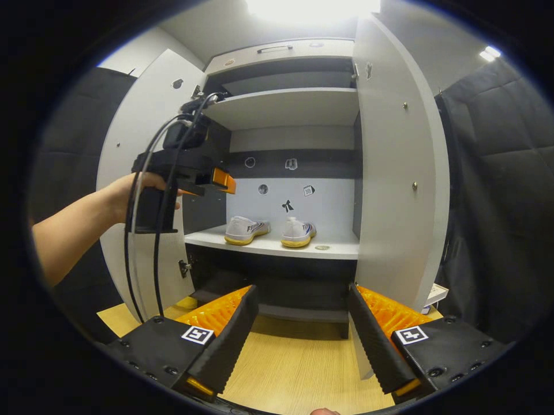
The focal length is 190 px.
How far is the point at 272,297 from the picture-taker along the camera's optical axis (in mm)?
474

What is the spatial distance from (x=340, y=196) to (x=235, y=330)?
612 mm

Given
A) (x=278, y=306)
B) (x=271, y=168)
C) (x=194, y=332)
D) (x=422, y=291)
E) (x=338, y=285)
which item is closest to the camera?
(x=194, y=332)

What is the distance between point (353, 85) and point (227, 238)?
0.603 meters

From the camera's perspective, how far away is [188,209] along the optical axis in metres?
0.512

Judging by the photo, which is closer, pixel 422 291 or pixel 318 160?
pixel 422 291

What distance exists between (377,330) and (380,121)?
299 mm

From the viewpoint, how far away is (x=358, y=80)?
0.320 metres

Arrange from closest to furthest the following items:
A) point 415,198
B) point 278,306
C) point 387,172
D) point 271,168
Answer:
point 415,198 < point 387,172 < point 278,306 < point 271,168

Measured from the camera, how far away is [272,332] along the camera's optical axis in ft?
1.410

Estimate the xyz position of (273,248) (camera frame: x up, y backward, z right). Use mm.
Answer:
(-111, -433, -11)

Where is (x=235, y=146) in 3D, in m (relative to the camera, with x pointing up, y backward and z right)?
(0.280, -0.711, -0.178)

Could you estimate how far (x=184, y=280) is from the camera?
453mm

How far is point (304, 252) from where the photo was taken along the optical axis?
407 millimetres

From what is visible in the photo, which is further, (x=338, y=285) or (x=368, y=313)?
(x=338, y=285)

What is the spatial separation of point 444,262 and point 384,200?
1054mm

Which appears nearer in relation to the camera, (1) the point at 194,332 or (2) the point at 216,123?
(1) the point at 194,332

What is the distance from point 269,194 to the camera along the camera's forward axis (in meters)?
0.690

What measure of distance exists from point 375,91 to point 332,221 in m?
0.510

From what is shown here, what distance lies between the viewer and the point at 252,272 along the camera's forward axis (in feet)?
2.125

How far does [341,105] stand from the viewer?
0.441m

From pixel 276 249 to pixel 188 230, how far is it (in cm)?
28.1

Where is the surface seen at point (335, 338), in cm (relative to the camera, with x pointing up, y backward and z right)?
(-42.0, -37.7, 14.6)
